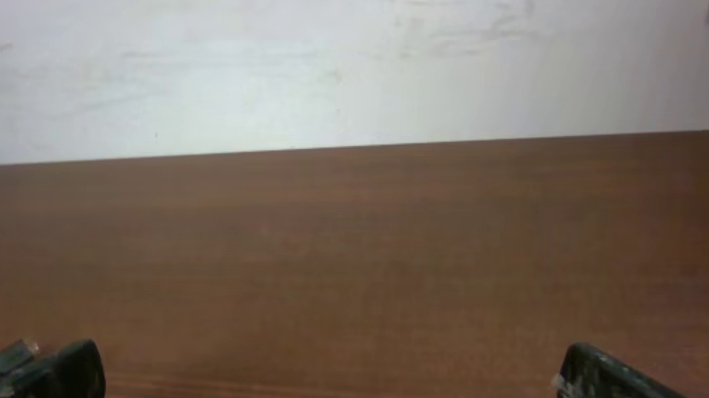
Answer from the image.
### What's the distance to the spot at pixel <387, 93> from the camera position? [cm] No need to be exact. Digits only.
59

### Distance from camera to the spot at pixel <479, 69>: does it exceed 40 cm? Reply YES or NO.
YES

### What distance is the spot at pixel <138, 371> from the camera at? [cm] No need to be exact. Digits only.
32

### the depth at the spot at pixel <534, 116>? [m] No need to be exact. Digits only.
0.59

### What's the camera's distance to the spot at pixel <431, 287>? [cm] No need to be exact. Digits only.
38

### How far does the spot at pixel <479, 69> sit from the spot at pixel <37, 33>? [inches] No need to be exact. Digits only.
23

